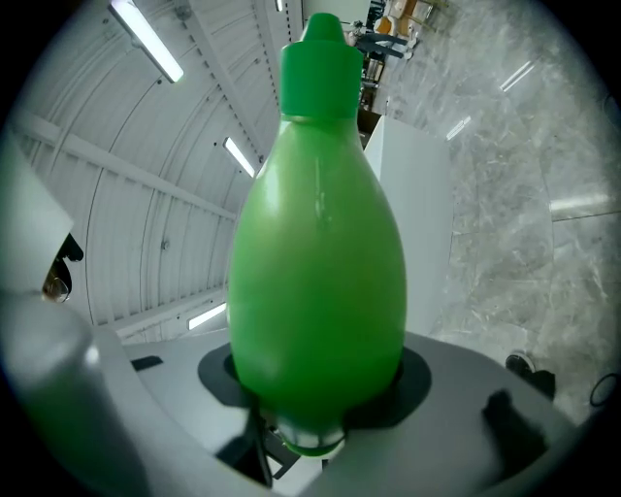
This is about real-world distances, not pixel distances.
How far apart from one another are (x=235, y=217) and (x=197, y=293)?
1.800 m

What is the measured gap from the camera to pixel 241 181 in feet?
10.539

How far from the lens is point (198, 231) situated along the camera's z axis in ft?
7.345

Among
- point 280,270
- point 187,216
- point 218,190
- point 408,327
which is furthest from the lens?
point 218,190

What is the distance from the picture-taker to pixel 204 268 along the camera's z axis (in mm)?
2559

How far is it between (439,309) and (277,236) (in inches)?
42.91

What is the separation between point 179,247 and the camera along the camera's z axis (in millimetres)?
1873

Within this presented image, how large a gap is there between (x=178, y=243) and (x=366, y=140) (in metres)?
3.242

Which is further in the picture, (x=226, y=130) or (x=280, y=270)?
(x=226, y=130)

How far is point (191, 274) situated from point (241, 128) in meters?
3.152

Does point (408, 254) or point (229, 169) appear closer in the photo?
point (408, 254)

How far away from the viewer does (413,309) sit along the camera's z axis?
707 mm

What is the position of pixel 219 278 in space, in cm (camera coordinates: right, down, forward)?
(-224.5, 72.4, 316.7)

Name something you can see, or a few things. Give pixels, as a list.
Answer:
- bottle (321, 261)

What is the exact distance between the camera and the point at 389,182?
0.726 metres

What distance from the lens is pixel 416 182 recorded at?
0.726 meters

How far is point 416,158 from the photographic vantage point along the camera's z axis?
28.69 inches

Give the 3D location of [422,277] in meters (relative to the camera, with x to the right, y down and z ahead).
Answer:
(0.626, 0.165, 0.715)
